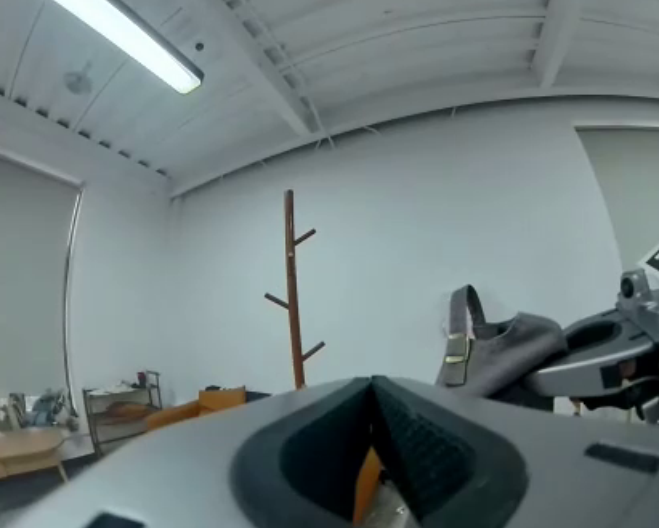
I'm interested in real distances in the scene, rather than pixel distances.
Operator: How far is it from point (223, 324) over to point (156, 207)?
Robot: 172.0 cm
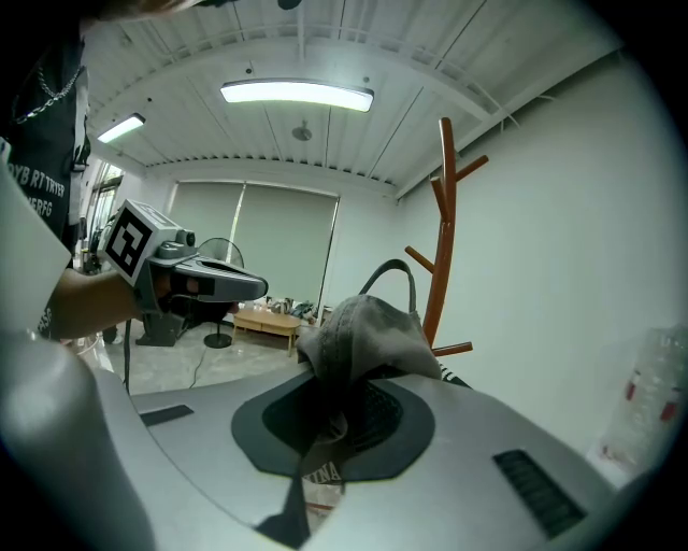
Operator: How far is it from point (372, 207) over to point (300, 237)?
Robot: 138.1 cm
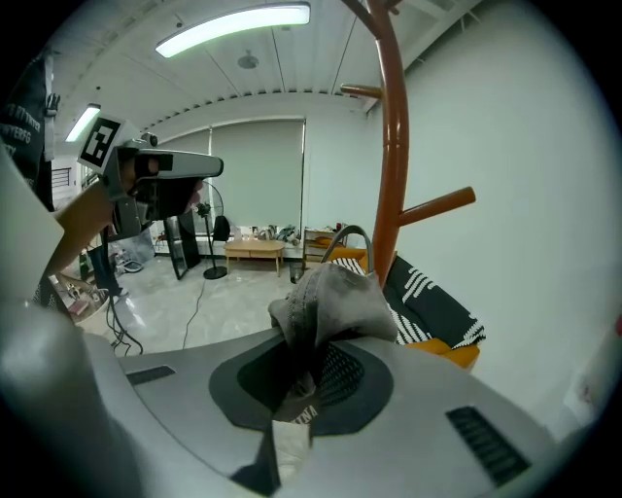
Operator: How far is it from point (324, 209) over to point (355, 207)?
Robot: 55.3 cm
